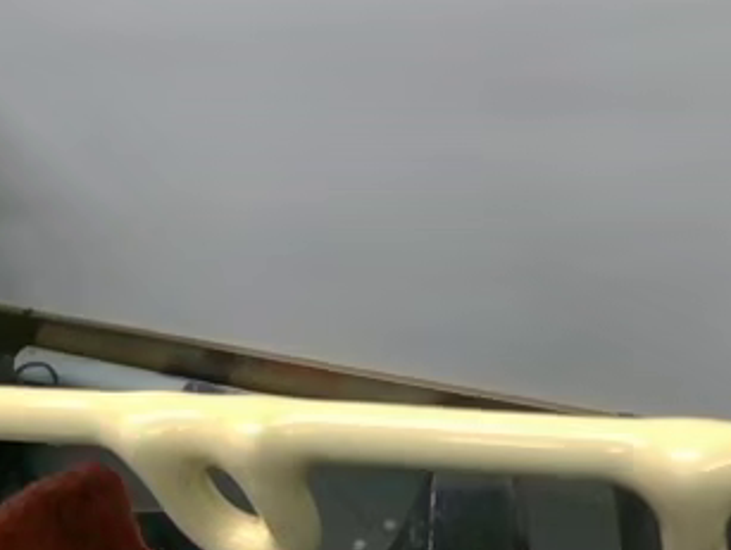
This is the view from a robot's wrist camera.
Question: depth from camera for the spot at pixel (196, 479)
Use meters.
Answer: 0.08 m

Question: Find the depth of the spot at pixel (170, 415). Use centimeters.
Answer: 7 cm

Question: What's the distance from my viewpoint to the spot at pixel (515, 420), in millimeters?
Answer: 69 mm

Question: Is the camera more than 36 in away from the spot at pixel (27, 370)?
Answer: yes

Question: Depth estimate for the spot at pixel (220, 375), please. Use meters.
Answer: 1.20 m

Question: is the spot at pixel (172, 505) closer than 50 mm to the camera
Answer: no

